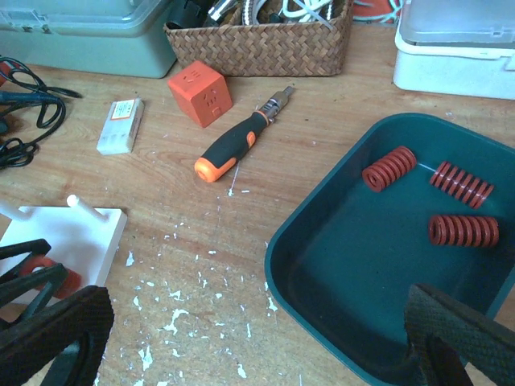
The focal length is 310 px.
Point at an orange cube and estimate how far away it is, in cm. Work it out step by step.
Pixel: (199, 88)
Edge pixels: (185, 68), (218, 117)
Size in pixels = sqrt((218 - 185)^2 + (117 - 68)^2) = 59 px
Physical size ≈ 8.1 cm
Distance from the camera = focal length * physical size / size in pixels = 310 * 8.1 / 59 = 42.6 cm
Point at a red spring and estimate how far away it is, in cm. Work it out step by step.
Pixel: (467, 188)
Edge pixels: (454, 197), (468, 173)
Size in pixels = sqrt((468 - 454)^2 + (197 - 173)^2) = 28 px
Physical size ≈ 2.7 cm
Distance from the camera = focal length * physical size / size in pixels = 310 * 2.7 / 28 = 29.9 cm
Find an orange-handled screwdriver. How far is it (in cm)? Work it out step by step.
Pixel: (235, 142)
Edge pixels: (238, 124), (254, 141)
Size in pixels = sqrt((254 - 238)^2 + (141 - 124)^2) = 23 px
Physical size ≈ 3.1 cm
Distance from the camera = focal length * physical size / size in pixels = 310 * 3.1 / 23 = 41.8 cm
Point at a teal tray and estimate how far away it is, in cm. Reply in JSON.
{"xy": [346, 257], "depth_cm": 32.0}
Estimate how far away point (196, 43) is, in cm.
45.7
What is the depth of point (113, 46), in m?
0.481
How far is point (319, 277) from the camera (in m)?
0.314
